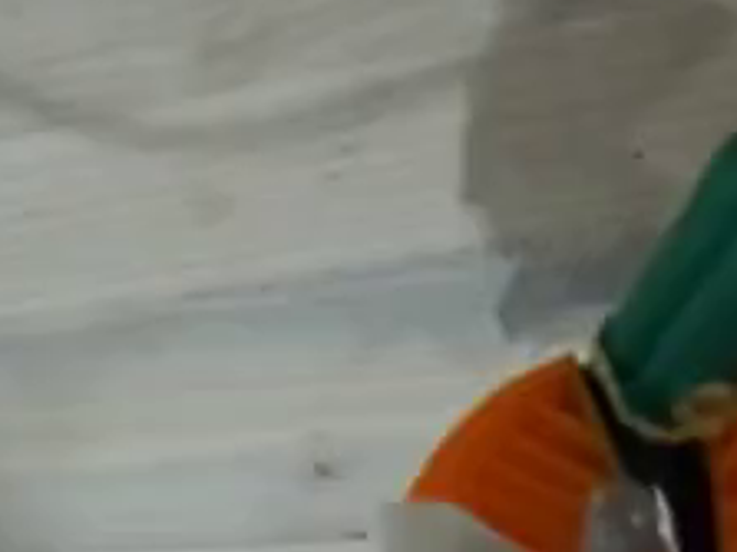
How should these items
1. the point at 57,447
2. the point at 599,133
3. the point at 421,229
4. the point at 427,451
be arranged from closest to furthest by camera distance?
the point at 599,133
the point at 421,229
the point at 427,451
the point at 57,447

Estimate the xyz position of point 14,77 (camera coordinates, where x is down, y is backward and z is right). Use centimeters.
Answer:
(-3.9, -24.2, -7.1)

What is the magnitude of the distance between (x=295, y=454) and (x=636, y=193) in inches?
4.61

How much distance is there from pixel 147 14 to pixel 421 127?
0.06 metres

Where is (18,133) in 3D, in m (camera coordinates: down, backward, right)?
(-0.029, -0.252, -0.073)

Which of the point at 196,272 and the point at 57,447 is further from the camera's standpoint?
the point at 57,447

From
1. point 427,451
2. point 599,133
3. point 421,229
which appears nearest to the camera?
point 599,133

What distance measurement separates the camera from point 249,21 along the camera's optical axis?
0.733 feet

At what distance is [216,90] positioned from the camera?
0.23 metres

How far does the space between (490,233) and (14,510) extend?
7.08 inches

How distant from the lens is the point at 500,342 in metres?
0.27

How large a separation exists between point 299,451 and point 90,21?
12.3 centimetres

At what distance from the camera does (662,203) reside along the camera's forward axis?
0.23 m

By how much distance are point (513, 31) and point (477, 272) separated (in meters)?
0.06

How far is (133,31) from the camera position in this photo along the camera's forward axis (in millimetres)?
230

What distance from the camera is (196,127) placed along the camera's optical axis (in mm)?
242

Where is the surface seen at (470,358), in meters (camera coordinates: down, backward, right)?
(0.019, -0.271, 0.023)

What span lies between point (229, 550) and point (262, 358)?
3.21 inches

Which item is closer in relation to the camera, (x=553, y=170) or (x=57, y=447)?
(x=553, y=170)

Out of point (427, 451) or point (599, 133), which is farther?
point (427, 451)

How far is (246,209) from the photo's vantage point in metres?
0.25

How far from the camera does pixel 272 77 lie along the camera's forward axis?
231 mm

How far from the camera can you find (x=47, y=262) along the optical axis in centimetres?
27.6
